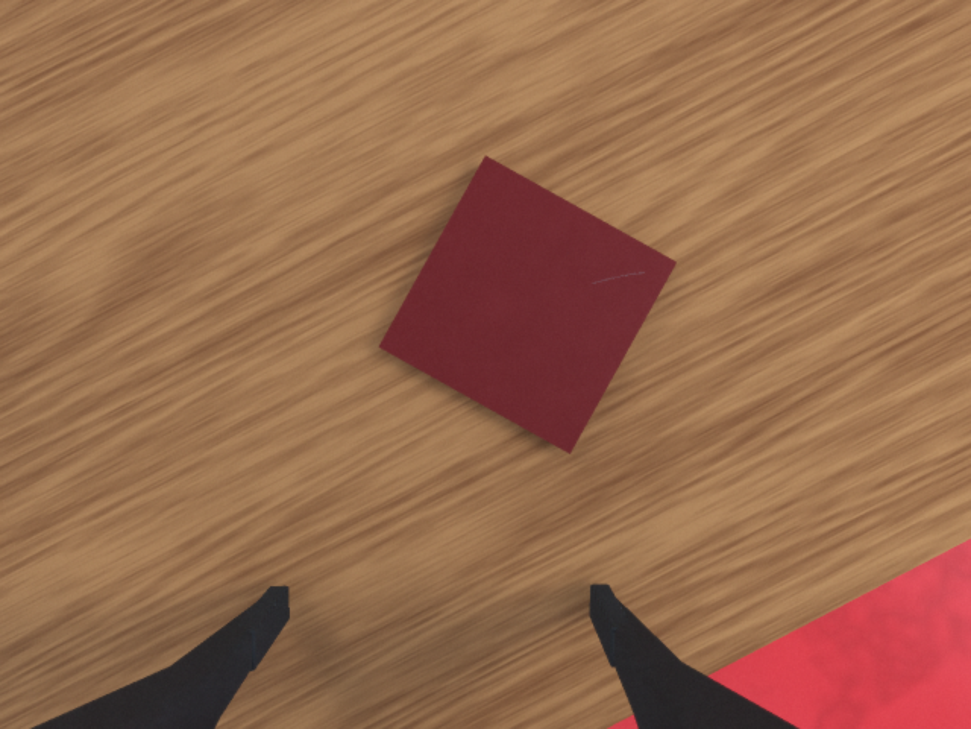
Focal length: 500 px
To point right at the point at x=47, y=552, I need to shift 0.12 meters to the left and 0.01 meters up.
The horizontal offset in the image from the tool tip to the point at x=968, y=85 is 0.17 meters to the right.
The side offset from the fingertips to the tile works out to 0.03 meters to the right.
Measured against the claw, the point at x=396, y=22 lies left.
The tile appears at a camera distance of 0.15 meters.
